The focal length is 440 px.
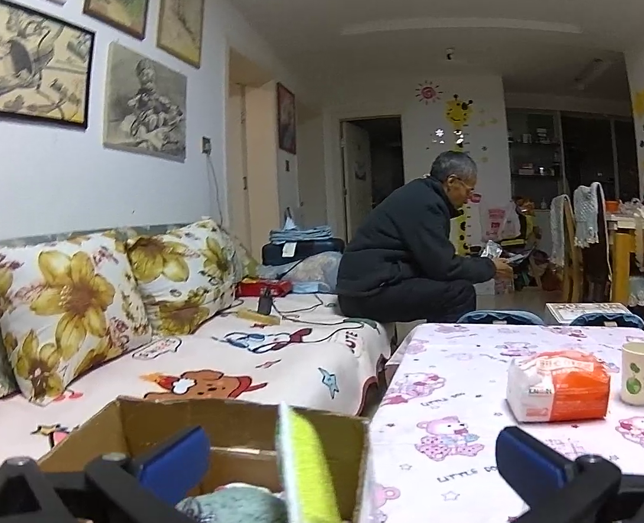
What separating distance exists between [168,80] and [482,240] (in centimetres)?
275.4

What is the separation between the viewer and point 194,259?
1.266 m

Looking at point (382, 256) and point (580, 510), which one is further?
point (382, 256)

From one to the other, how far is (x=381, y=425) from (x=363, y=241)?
39.29 inches

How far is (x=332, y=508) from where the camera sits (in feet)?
0.499

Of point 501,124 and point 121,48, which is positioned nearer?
point 121,48

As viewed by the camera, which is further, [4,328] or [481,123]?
[481,123]

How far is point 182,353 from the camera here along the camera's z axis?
997 millimetres

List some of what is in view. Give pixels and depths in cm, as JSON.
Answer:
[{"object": "cardboard box", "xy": [239, 424], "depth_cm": 26.3}]

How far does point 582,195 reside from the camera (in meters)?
1.768

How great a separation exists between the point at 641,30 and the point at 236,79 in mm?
2599

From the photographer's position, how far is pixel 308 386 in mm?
778

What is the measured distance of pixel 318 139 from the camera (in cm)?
369.2

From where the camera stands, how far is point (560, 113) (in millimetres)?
3631

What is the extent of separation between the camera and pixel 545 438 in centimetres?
36.3

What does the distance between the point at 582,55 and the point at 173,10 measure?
9.122 ft

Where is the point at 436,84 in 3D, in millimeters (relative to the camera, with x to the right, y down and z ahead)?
(937, -1537, 3473)

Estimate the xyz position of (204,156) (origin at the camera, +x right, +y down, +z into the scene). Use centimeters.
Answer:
(-51.3, -46.7, 186.4)
